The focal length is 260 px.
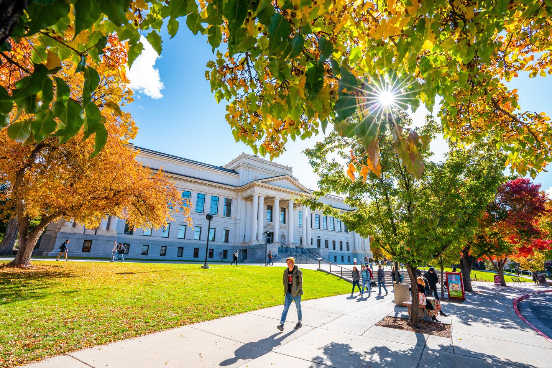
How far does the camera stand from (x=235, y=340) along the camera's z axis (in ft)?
20.5

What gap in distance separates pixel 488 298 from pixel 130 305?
20837mm

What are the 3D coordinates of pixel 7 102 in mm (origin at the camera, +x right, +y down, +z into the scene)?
(-1432, -434, 1410)

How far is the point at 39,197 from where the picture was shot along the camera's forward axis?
1305 centimetres

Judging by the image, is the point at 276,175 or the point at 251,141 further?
the point at 276,175

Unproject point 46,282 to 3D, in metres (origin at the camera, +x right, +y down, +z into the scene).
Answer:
(-9.79, 4.21, 11.30)

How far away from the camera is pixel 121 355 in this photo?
16.5 feet

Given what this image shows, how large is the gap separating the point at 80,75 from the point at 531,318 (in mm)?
22779

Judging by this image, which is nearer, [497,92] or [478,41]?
[478,41]

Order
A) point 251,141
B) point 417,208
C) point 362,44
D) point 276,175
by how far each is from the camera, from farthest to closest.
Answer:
point 276,175, point 417,208, point 251,141, point 362,44

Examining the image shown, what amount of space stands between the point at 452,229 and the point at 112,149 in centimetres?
1659

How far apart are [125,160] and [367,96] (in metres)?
16.5

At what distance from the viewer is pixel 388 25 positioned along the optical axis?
8.02 feet

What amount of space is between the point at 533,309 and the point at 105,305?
21.5m

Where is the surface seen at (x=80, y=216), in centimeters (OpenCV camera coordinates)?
(-1094, 184, 1484)

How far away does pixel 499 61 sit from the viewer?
5508 millimetres

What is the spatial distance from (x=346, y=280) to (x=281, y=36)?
22.7 meters

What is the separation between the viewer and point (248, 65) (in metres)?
4.34

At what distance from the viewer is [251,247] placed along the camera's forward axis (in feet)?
131

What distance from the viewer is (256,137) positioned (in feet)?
16.7

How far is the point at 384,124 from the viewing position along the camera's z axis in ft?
8.85

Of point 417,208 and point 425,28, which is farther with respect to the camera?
point 417,208

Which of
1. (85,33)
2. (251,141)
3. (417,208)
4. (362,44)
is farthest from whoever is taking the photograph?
(417,208)
